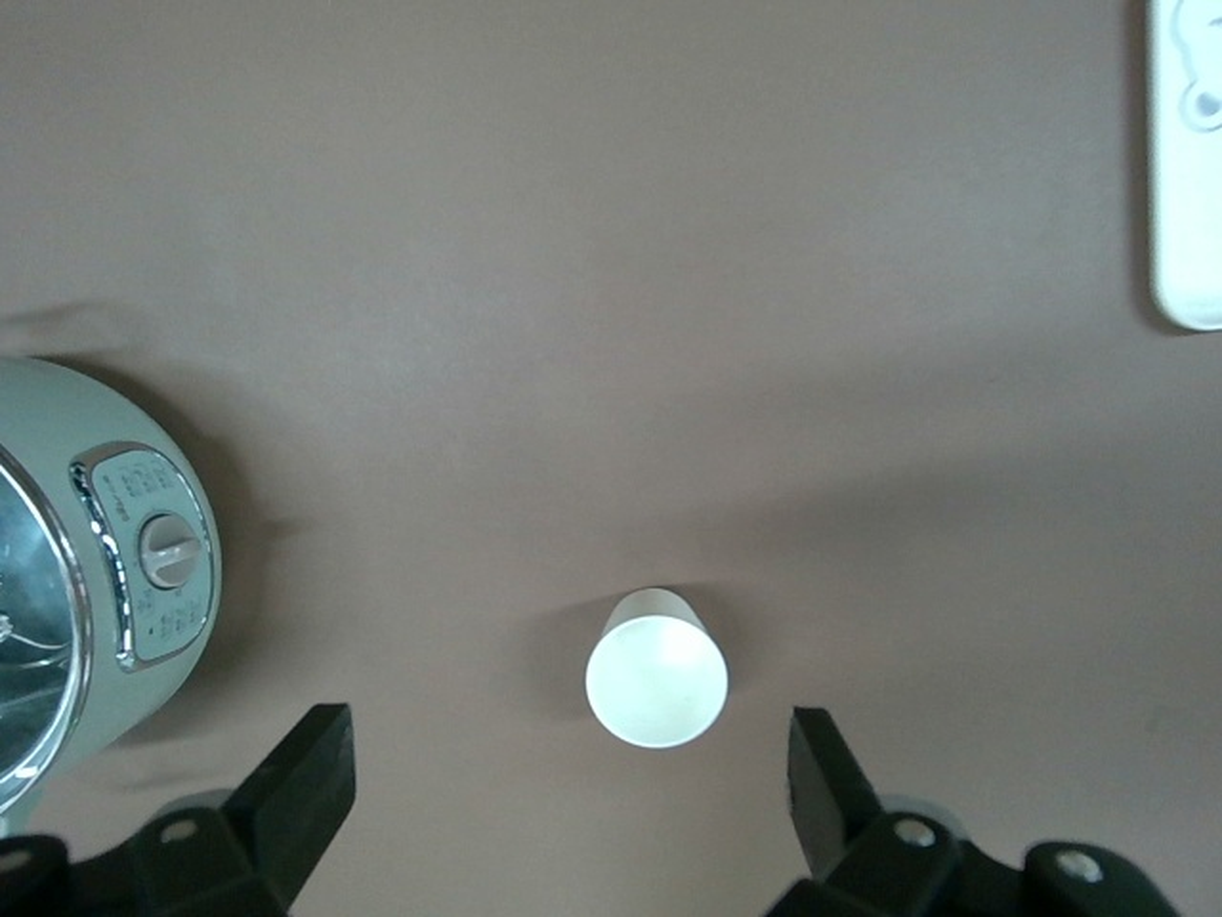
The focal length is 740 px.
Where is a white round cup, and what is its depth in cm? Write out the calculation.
Location: (655, 673)
Edges: (599, 642), (722, 704)
Apparent size = √((722 - 599)² + (704 - 642)²) = 138 px
Real size ≈ 7.6 cm
Distance from the camera = focal length · real size / apparent size = 740 · 7.6 / 138 = 40.8 cm
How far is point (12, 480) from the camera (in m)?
0.34
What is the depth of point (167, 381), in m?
0.47
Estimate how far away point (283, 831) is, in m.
0.12
